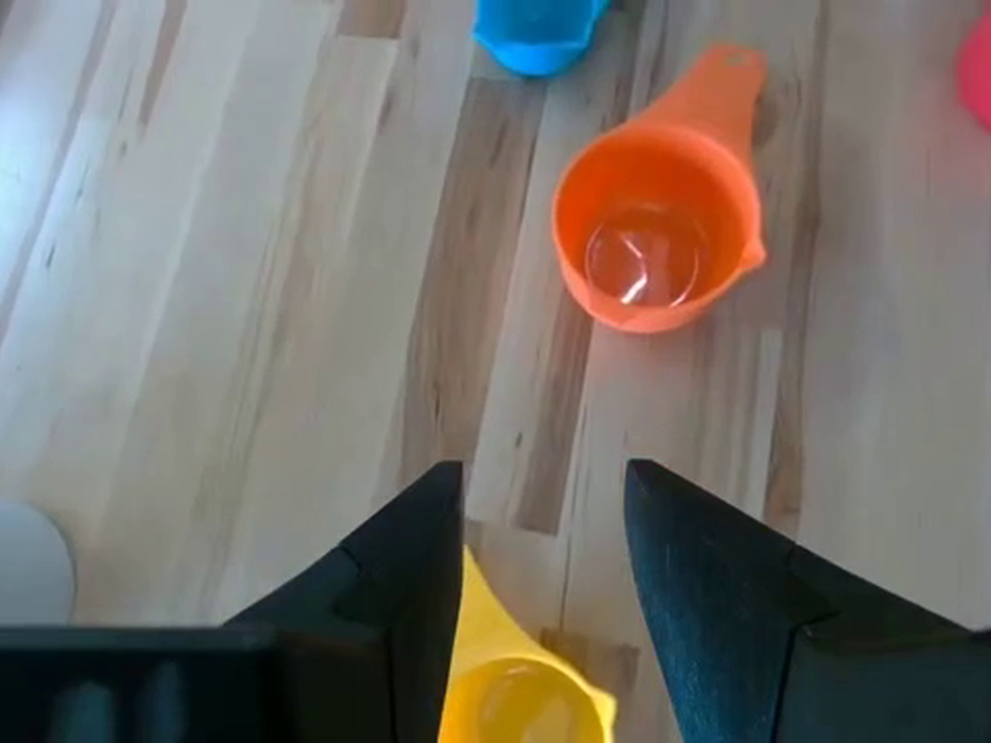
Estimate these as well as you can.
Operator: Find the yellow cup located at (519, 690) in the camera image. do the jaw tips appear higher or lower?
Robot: Higher
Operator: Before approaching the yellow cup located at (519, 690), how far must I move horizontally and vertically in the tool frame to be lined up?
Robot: Right 0.1 cm, then down 16.6 cm
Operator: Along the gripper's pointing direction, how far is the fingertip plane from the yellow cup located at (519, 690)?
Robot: Roughly 12.4 cm
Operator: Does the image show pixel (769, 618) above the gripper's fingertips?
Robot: No
